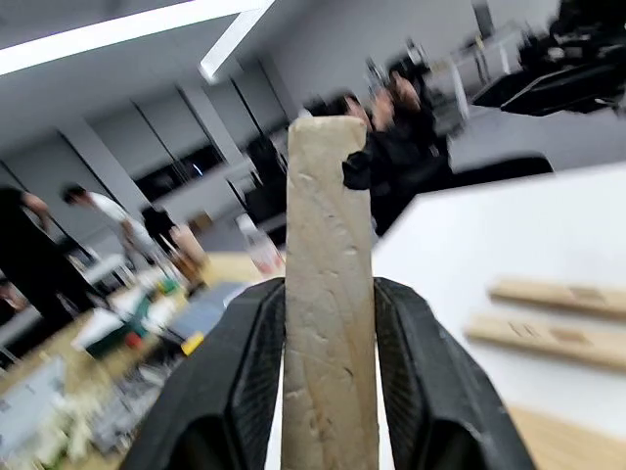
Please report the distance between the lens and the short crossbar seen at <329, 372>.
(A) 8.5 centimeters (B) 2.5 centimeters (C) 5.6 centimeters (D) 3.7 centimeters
(A)
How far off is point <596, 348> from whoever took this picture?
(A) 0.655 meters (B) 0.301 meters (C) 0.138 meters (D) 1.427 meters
(B)
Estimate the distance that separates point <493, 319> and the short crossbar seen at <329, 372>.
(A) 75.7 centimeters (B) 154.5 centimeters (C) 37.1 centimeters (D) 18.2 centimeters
(C)
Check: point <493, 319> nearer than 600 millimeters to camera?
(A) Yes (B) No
(A)
